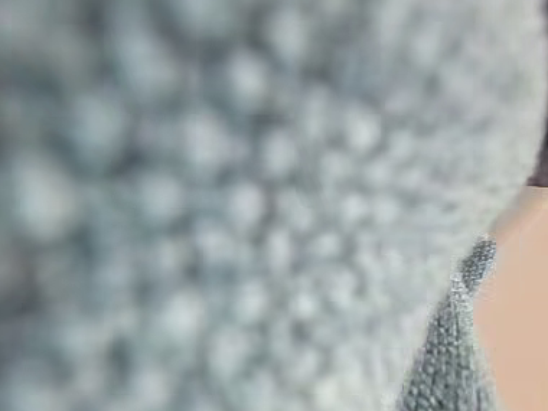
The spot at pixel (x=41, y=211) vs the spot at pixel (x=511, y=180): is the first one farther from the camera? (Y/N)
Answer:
N.
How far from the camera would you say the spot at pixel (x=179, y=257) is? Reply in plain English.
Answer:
Its depth is about 1.6 in.
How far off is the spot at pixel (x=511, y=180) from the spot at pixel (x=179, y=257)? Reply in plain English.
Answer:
Somewhere around 2.0 in.
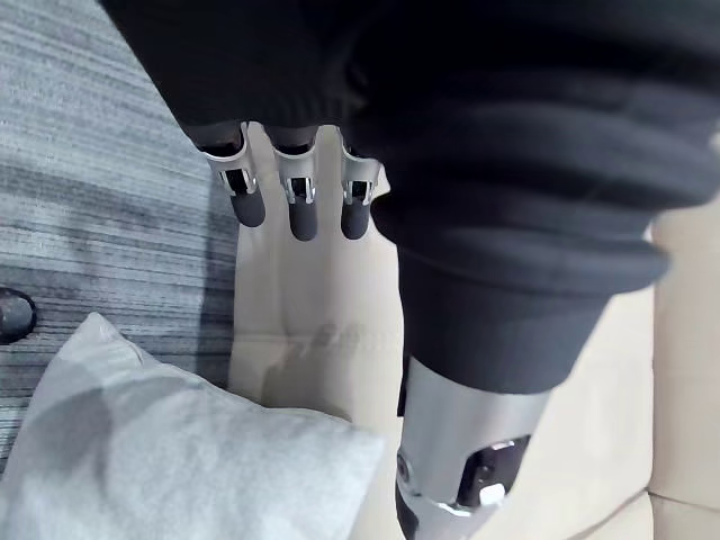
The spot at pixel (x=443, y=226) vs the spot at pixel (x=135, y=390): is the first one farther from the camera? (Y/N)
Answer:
N.
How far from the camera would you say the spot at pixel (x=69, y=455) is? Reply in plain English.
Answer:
Its depth is about 10.6 in.
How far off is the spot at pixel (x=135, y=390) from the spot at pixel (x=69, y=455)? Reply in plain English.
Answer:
Somewhere around 2.4 in.
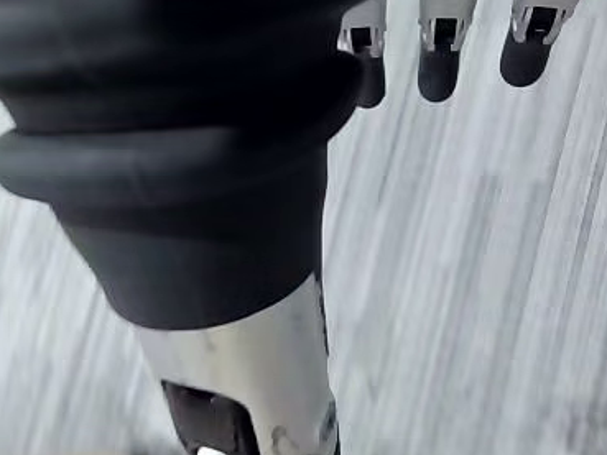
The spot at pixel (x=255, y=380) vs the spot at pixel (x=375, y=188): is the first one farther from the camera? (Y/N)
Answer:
N.
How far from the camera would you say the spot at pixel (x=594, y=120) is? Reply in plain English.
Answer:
Its depth is about 22.3 in.
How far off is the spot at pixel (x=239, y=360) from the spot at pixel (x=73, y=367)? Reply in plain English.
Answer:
Somewhere around 54.2 in.
